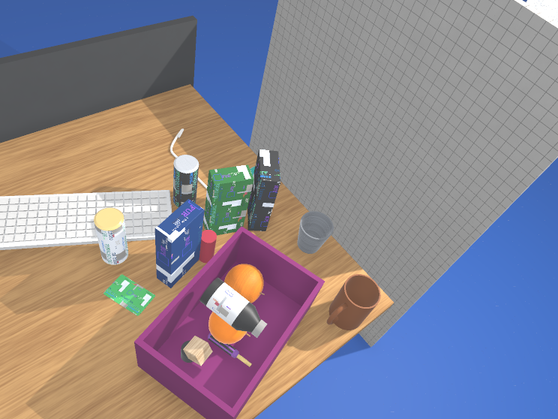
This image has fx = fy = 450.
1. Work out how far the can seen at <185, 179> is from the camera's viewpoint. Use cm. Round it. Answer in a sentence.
Its depth is about 97 cm.
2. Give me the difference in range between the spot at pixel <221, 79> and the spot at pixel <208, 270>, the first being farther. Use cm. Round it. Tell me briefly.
Around 170 cm, I think.
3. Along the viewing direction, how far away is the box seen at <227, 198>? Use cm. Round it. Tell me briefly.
Maybe 93 cm.
